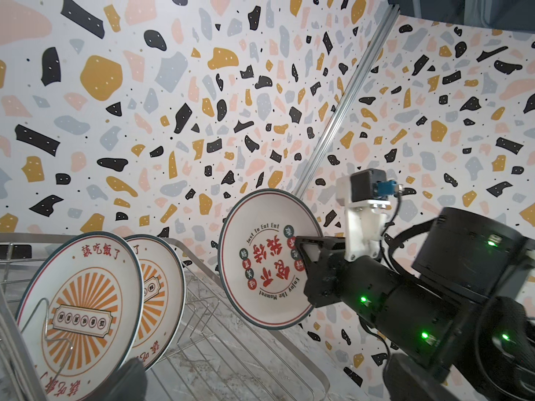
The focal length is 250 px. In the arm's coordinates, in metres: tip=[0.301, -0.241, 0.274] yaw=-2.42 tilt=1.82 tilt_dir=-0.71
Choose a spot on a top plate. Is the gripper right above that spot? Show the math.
Top plate: pixel (261, 264)
Going straight down, the gripper lands: below the image
Offset right in the image ≈ 0.021 m
Offset up in the image ≈ 0.302 m
Image right, in the arm's axes = (cos(yaw), sin(yaw)) = (cos(-2.42), sin(-2.42)) = (-0.751, -0.661)
Image up, in the arm's axes = (-sin(yaw), cos(yaw)) = (0.661, -0.751)
Move = offset right × image right + offset up × image up = 0.021 × (-0.751, -0.661) + 0.302 × (0.661, -0.751) = (0.184, -0.241) m
New position = tip + move = (0.301, -0.241) + (0.184, -0.241) = (0.485, -0.482) m
Distance to move = √(0.184² + (-0.241)²) = 0.303 m
Lined up (within 0.02 m)? 0.303 ≥ 0.02, so no
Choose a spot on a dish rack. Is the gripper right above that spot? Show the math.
Dish rack: pixel (234, 383)
Going straight down, the gripper lands: below the image
Offset right in the image ≈ 0.071 m
Offset up in the image ≈ 0.301 m
Image right, in the arm's axes = (cos(yaw), sin(yaw)) = (cos(-2.42), sin(-2.42)) = (-0.751, -0.661)
Image up, in the arm's axes = (-sin(yaw), cos(yaw)) = (0.661, -0.751)
Move = offset right × image right + offset up × image up = 0.071 × (-0.751, -0.661) + 0.301 × (0.661, -0.751) = (0.146, -0.273) m
New position = tip + move = (0.301, -0.241) + (0.146, -0.273) = (0.447, -0.514) m
Distance to move = √(0.146² + (-0.273)²) = 0.310 m
Lined up (within 0.02 m)? 0.310 ≥ 0.02, so no
